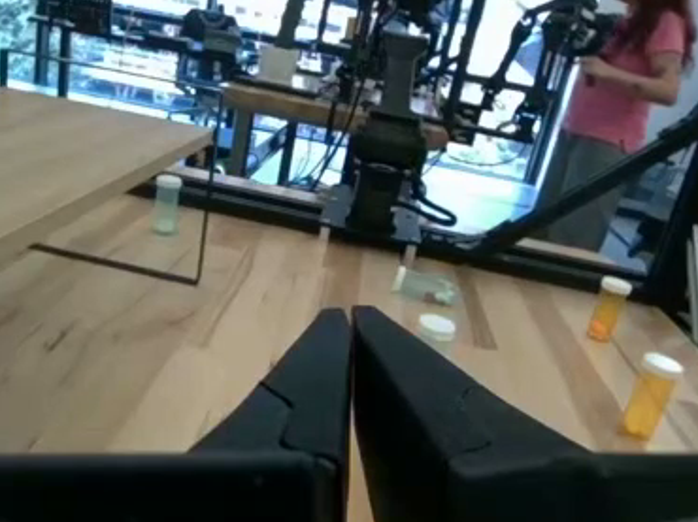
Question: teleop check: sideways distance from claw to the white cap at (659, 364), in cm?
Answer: Right 25.8 cm.

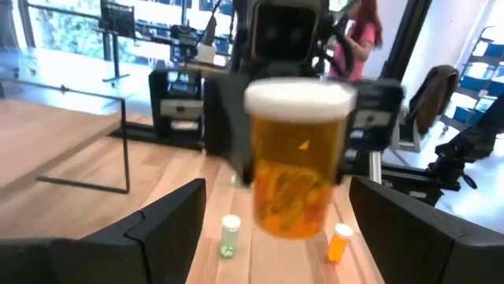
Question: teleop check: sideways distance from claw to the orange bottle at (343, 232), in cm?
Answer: Right 12.3 cm.

